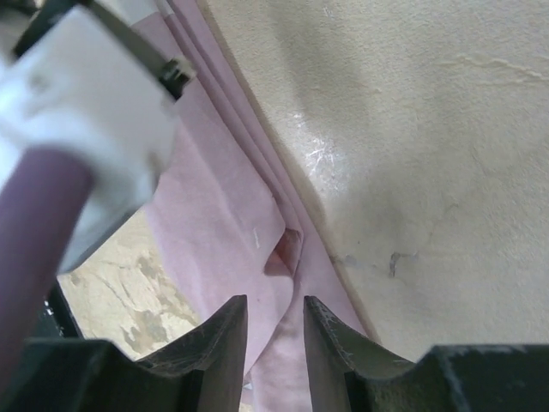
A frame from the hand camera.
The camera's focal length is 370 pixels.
Measured in 3D, the distance from the point at [358, 231] to the point at [108, 293] is 190 mm.
The real-world distance between the point at [406, 31] and the point at [465, 287] is approximately 101 mm.
The image puts the point at [358, 231] at a depth of 162 mm.
The point at [108, 293] sits 261 mm from the camera.
Seen from the camera, the point at [465, 287] lies at a depth of 148 mm.
The image puts the point at [452, 309] at a depth of 153 mm.
The point at [107, 294] appears at a camera distance of 262 mm.
In this image, the depth of the point at [423, 325] is roughly 161 mm.
